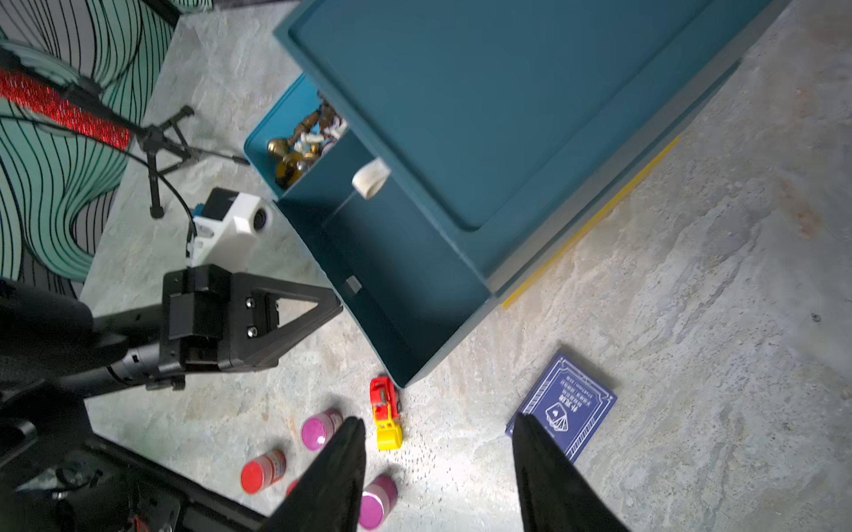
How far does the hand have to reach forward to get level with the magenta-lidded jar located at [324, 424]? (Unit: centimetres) 15.2 centimetres.
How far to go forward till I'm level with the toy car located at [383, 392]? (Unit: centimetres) 16.9 centimetres.
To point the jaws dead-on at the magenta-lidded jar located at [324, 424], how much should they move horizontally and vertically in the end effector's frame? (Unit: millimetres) Left by 117 millimetres, then down by 200 millimetres.
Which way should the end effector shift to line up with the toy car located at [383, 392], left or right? Left.
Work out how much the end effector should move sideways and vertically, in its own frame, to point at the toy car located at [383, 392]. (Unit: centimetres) Left by 5.4 centimetres, then down by 17.4 centimetres.
